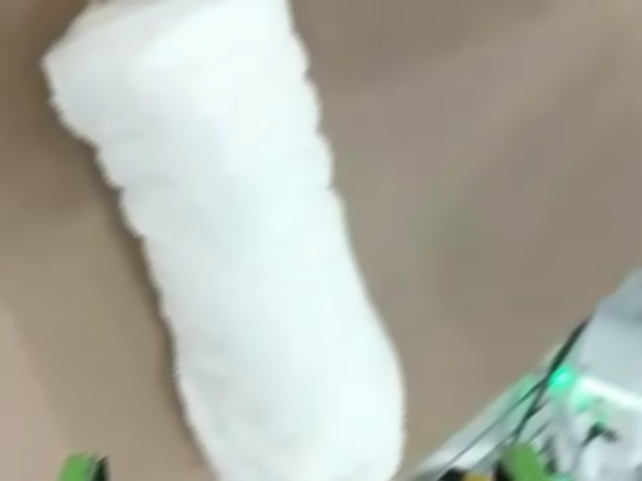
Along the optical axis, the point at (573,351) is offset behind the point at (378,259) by 395 mm.
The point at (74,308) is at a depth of 254 mm.
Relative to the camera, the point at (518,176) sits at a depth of 417 mm.
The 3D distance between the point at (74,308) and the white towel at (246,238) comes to 82 mm.
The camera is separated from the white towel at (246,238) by 223 mm.
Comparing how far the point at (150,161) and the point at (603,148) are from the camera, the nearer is the point at (150,161).
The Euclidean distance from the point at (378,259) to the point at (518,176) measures 127 mm.
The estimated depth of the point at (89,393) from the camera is 261 mm.
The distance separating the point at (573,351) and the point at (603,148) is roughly 336 mm.
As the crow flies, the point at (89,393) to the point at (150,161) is 106 mm.
